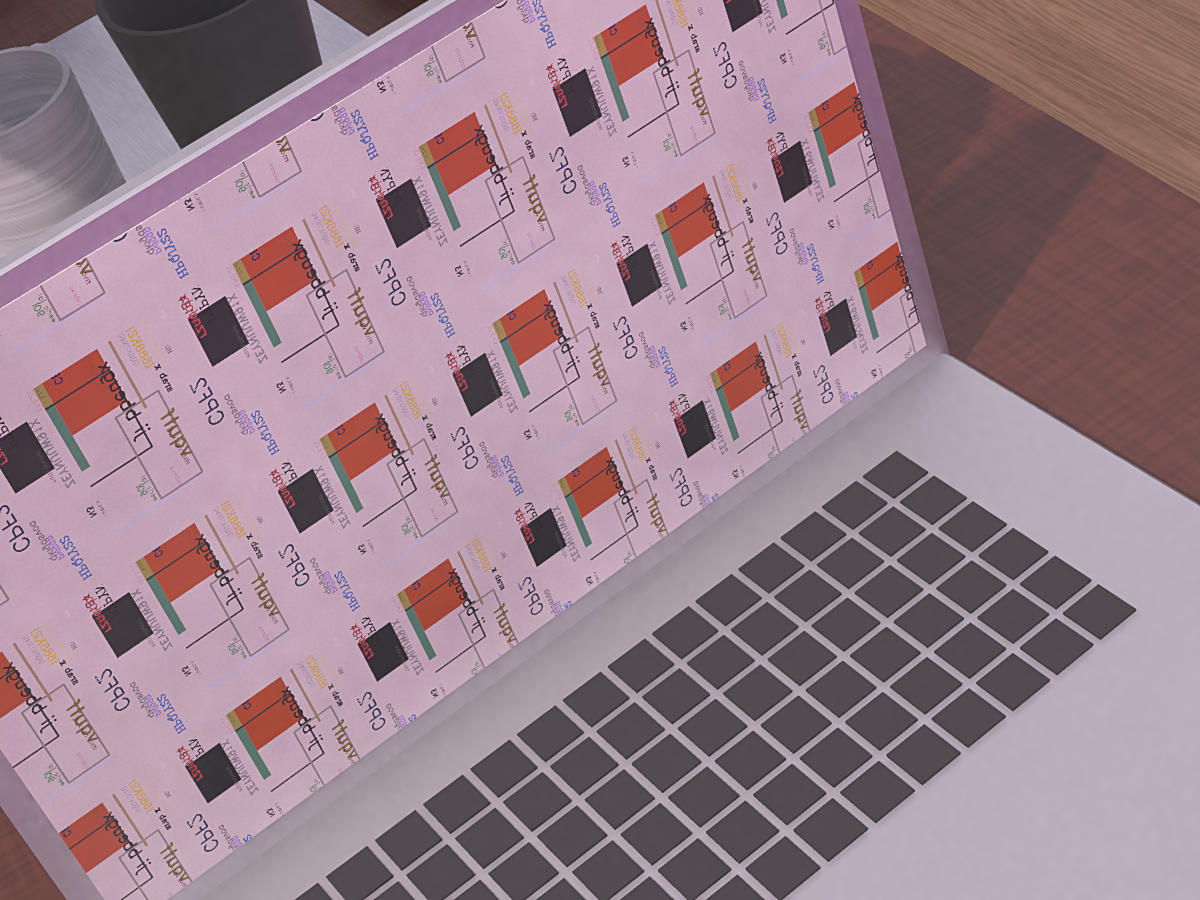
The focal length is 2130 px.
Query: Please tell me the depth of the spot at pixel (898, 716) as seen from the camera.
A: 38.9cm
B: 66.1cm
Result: B
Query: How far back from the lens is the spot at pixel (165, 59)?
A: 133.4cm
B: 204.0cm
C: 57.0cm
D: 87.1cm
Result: D
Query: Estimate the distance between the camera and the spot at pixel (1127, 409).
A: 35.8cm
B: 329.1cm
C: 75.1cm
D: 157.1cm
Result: C
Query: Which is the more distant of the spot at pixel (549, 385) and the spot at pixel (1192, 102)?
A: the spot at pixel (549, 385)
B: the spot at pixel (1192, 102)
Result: B
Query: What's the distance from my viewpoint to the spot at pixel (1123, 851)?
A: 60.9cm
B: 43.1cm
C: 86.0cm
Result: A
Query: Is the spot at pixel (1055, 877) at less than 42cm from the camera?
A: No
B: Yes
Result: A
